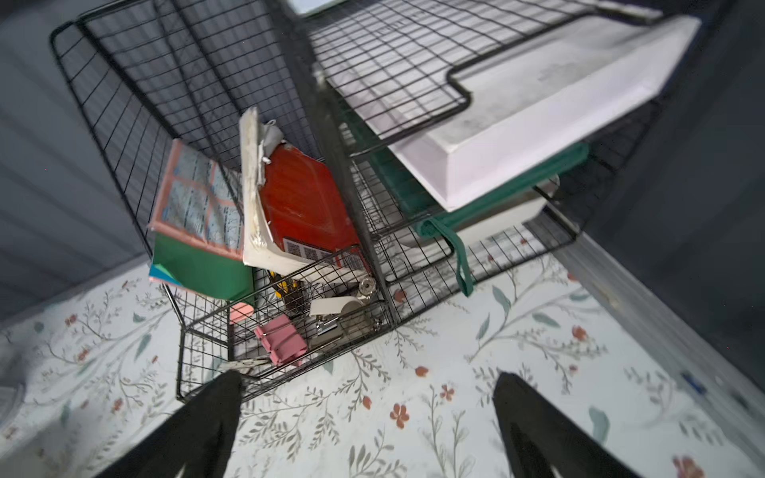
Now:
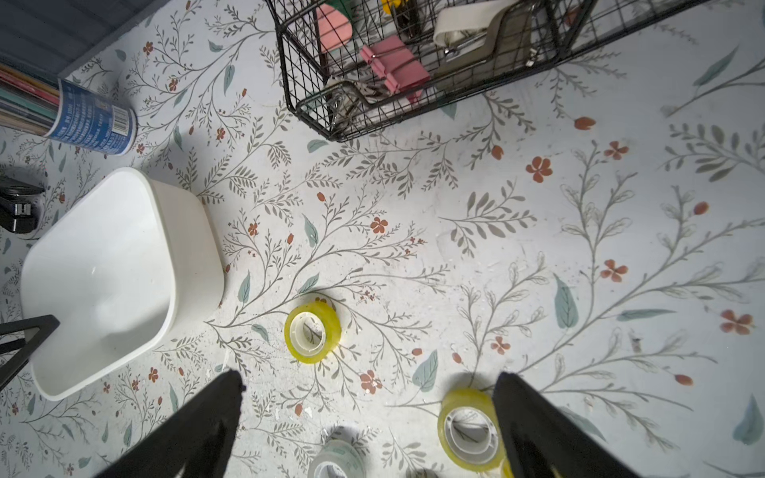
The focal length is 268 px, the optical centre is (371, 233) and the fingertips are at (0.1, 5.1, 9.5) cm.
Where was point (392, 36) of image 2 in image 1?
[280, 315]
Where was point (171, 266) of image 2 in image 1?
out of view
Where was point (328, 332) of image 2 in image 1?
out of view
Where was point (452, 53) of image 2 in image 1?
[321, 328]
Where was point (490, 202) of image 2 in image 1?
[367, 455]
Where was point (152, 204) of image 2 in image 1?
out of view
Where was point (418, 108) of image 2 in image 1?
[303, 368]
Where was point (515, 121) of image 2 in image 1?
[376, 373]
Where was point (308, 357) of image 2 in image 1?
out of view
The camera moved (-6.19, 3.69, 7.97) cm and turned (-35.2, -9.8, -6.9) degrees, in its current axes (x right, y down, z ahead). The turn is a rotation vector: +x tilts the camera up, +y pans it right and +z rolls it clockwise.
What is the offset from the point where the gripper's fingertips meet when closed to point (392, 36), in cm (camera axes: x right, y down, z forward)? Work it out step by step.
In image 1: (280, 315)
Lens distortion: small, but non-square pixels can throw off triangulation
Depth ≈ 21.7 cm
Right of the camera ≈ 1.7 cm
Down from the camera ≈ -14.9 cm
From the fingertips = (right, down, depth) - fingertips = (1.7, -14.9, 21.7) - (0.1, 5.1, 9.5) = (1.6, -20.0, 12.2) cm
Would closing now pinch that exact spot? no
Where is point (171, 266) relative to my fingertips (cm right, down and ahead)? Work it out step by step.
In image 1: out of view, so can't triangulate
Depth ≈ 22.9 cm
Right of the camera ≈ -17.1 cm
Down from the camera ≈ 2.6 cm
From the fingertips = (right, down, depth) - fingertips = (-17.1, 2.6, 22.9) - (0.1, 5.1, 9.5) = (-17.2, -2.5, 13.4) cm
Would closing now pinch that exact spot? no
